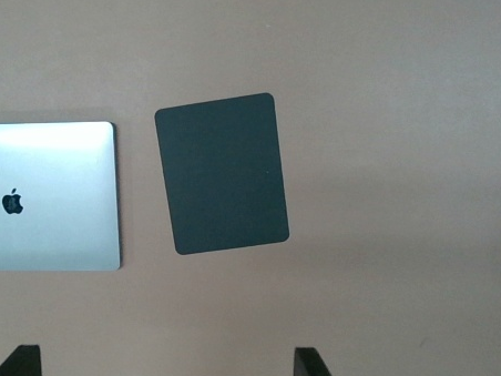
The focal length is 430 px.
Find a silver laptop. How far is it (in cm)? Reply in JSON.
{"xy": [9, 196], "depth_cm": 61.2}
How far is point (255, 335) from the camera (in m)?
0.641
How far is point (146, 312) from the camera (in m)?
0.641
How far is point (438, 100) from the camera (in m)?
0.575
